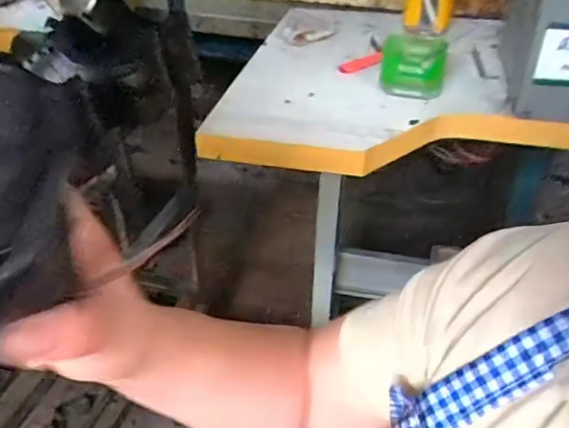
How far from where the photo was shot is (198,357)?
346 mm

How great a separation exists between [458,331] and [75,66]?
0.57 meters

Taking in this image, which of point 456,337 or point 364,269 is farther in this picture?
point 364,269

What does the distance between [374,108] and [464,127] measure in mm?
125

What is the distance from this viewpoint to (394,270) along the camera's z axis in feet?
4.30

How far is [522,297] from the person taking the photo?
0.28 m

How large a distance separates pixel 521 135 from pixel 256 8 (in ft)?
2.96

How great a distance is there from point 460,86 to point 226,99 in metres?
0.35

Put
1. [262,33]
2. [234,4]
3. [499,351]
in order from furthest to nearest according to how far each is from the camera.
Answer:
[234,4], [262,33], [499,351]

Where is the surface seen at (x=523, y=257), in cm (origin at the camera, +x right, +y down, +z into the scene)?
(12.7, 2.3, 28.9)

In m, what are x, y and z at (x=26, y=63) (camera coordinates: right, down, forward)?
(-0.329, -0.192, 0.693)

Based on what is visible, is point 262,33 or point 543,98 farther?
point 262,33

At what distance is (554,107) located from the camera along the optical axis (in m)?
0.71

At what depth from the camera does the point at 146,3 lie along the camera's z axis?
1.34 metres

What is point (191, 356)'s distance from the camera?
1.113ft

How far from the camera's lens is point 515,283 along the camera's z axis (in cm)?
28.4

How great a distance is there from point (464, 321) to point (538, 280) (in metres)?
0.05

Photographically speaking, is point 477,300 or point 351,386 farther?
point 351,386

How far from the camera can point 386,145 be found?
0.71m

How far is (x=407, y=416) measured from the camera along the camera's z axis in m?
0.32

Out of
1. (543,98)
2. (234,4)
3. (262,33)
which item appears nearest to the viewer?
(543,98)

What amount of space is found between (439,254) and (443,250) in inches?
0.82

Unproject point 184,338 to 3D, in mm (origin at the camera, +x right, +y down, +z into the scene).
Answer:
(-61, 77, 335)
